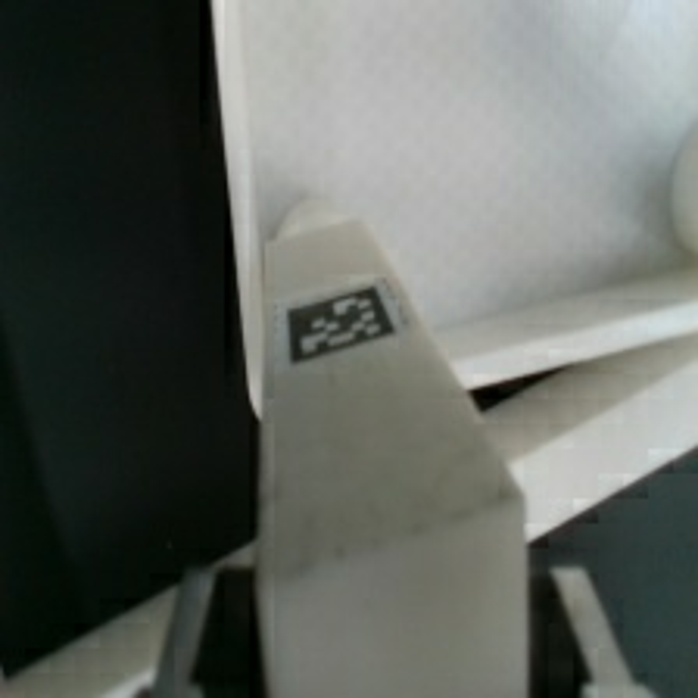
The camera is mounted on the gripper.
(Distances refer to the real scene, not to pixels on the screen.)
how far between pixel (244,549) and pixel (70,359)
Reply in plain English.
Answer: Just about 77 millimeters.
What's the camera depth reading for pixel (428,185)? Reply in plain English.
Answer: About 188 millimeters from the camera.
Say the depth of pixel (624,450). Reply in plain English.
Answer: About 187 millimeters from the camera.
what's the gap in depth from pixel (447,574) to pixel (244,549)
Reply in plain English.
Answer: My estimate is 140 millimeters.
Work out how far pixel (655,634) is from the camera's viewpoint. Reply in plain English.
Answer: 237 millimeters or so.
